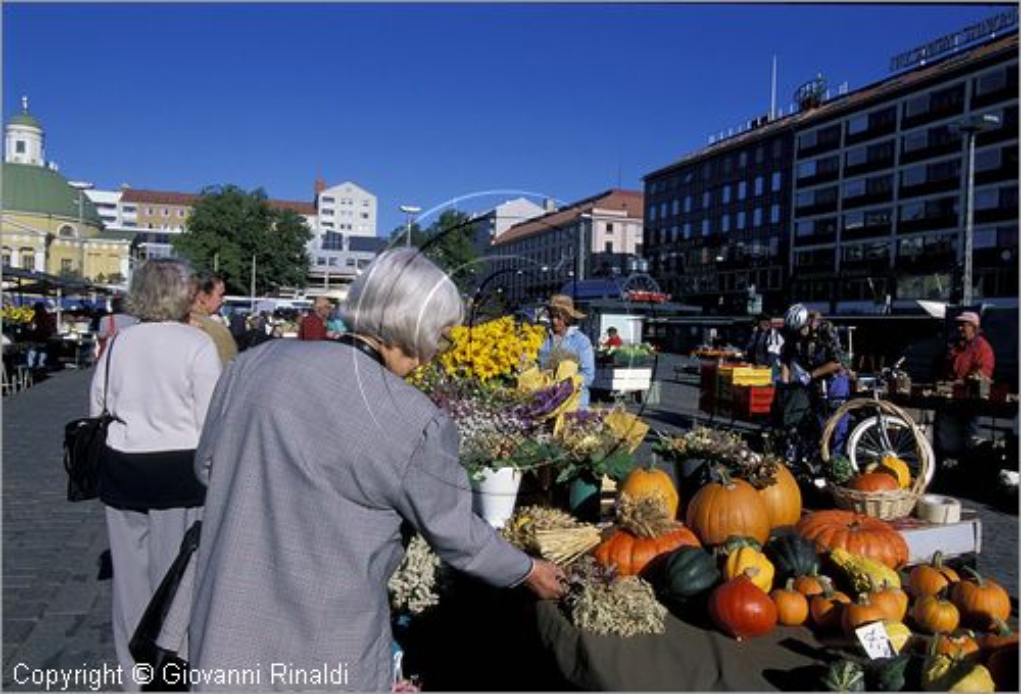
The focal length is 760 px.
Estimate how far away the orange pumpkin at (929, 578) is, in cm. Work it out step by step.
Edges: (910, 597), (955, 570)
True size ~ 19.5 cm
Size in pixels = sqrt((955 - 910)**2 + (597 - 570)**2) = 52 px
Depth = focal length * true size / size in pixels = 760 * 19.5 / 52 = 285.0 cm
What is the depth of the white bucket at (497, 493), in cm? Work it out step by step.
Edges: (498, 468), (498, 529)
True size ~ 26.4 cm
Size in pixels = 529 - 468 = 61 px
Depth = focal length * true size / size in pixels = 760 * 26.4 / 61 = 328.9 cm
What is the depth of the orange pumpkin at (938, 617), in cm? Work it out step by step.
Edges: (910, 615), (960, 615)
True size ~ 16.8 cm
Size in pixels = 960 - 910 = 50 px
Depth = focal length * true size / size in pixels = 760 * 16.8 / 50 = 255.4 cm
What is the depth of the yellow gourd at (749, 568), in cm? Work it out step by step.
Edges: (725, 559), (774, 576)
True size ~ 19.0 cm
Size in pixels = sqrt((774 - 725)**2 + (576 - 559)**2) = 52 px
Depth = focal length * true size / size in pixels = 760 * 19.0 / 52 = 277.7 cm
